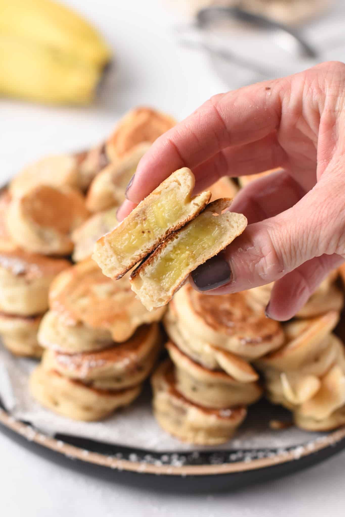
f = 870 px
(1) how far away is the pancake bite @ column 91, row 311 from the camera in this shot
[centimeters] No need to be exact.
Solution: about 35 centimeters
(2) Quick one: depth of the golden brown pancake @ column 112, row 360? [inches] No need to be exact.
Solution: about 14 inches
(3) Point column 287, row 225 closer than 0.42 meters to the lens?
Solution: yes
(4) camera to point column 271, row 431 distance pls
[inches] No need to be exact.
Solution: about 14 inches
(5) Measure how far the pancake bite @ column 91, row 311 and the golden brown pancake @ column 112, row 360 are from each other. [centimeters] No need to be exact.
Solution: about 2 centimeters
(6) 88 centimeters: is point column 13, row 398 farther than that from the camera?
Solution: no
